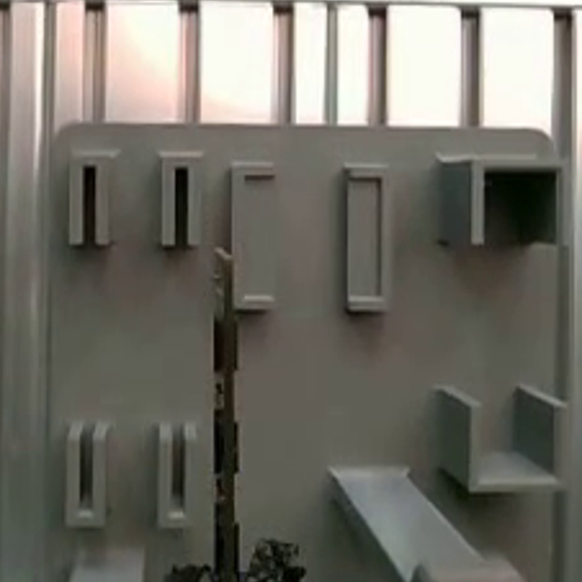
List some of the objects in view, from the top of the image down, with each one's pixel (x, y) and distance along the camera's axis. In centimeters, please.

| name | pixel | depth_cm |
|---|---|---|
| gray plastic bracket | [181, 181] | 41.1 |
| gray plastic bracket | [253, 186] | 41.4 |
| gray plastic bracket | [366, 189] | 41.5 |
| gray plastic bracket | [480, 202] | 38.8 |
| gray plastic bracket | [88, 212] | 40.8 |
| gray plastic bracket | [86, 444] | 41.1 |
| gray plastic bracket | [531, 462] | 40.3 |
| gray plastic bracket | [178, 464] | 40.8 |

